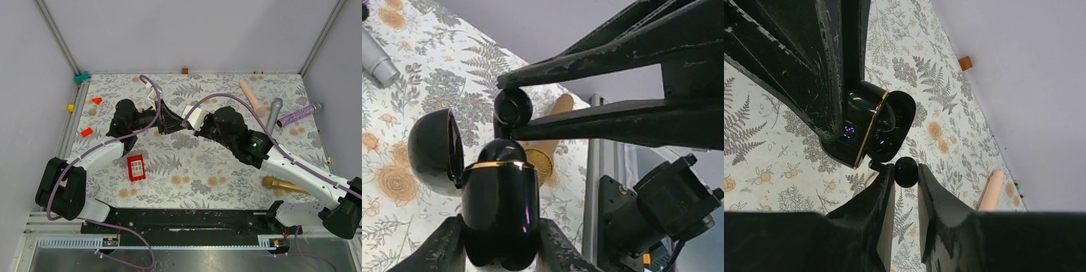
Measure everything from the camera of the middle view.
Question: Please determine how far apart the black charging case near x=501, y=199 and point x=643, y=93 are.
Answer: They're about 76 centimeters apart.

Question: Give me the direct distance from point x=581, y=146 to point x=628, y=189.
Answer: My estimate is 10 centimeters.

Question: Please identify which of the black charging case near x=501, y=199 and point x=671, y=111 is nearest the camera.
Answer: Should be the black charging case near x=501, y=199.

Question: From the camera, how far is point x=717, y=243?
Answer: 76 centimeters, roughly.

